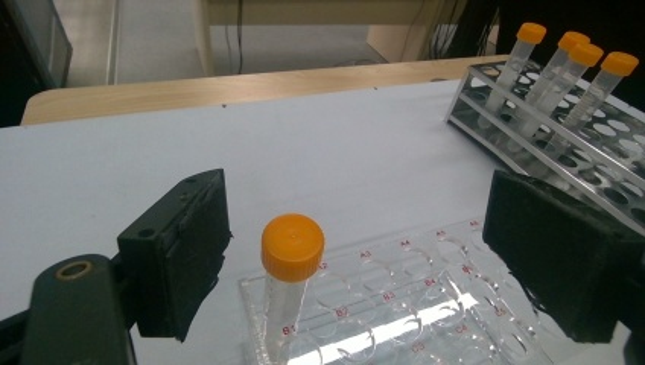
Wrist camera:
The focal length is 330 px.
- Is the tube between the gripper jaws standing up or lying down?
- It is standing upright.
- How much distance separates the camera from the metal rack @ (x=578, y=143)? Roughly is fine.
- 11 inches
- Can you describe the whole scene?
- A white tabletop with a wooden edge holds a clear plastic tray with red markings and one orange-capped tube standing in it. At the upper right, a silver rack with round holes holds four more tubes with orange caps. Two dark gripper jaws reach in from the left and right, and a floor with some cables is visible beyond the table.
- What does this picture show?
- A black two-jawed gripper is positioned around an orange-capped tube standing in a clear plastic tray on a white table, with a rack of similar tubes behind.
- Tell me the distance from the camera to the orange cap @ (x=294, y=247). Roughly is fine.
- 4 inches
